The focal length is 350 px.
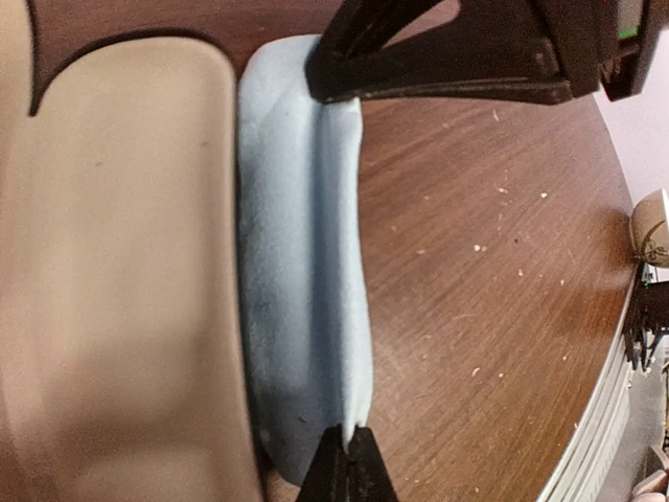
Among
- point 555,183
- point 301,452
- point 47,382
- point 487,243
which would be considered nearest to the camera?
point 47,382

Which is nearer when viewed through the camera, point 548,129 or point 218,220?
point 218,220

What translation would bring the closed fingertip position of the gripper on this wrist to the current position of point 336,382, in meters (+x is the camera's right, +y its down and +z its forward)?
(-0.003, -0.019, 0.002)

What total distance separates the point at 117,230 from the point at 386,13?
0.344ft

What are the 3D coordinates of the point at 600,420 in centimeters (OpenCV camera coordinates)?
(24.6, 15.2, 25.2)

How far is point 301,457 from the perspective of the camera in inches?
3.85

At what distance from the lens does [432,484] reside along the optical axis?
134 millimetres

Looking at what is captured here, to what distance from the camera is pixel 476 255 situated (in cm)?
16.7

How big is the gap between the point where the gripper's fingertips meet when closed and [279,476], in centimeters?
3.0

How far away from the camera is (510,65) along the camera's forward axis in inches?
2.38

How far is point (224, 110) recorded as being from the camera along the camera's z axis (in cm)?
10.9

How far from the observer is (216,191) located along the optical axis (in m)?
0.106

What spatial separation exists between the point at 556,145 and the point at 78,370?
0.346 meters

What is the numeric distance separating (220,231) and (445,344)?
4.10 inches

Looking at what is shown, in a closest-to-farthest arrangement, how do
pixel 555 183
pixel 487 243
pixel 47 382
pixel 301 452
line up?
pixel 47 382 → pixel 301 452 → pixel 487 243 → pixel 555 183

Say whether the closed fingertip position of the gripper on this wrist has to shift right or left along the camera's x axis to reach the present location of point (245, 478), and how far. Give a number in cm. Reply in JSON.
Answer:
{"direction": "left", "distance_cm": 3.3}

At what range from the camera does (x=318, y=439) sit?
0.318 feet

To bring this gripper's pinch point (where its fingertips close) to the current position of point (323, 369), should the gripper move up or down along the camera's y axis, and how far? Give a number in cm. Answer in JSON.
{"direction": "up", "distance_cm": 2.2}

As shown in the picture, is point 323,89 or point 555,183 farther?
point 555,183

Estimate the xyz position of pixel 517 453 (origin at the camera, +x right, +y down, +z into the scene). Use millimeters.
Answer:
(104, 114, 171)

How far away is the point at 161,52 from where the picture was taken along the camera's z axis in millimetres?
97

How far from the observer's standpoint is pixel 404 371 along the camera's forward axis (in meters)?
0.133

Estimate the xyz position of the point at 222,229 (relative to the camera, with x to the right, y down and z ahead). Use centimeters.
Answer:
(-3.8, -1.0, 10.6)

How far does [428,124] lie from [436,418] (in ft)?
0.454

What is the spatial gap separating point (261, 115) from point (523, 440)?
0.218m

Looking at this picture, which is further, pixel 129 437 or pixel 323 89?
pixel 323 89

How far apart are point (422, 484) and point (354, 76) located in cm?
16.0
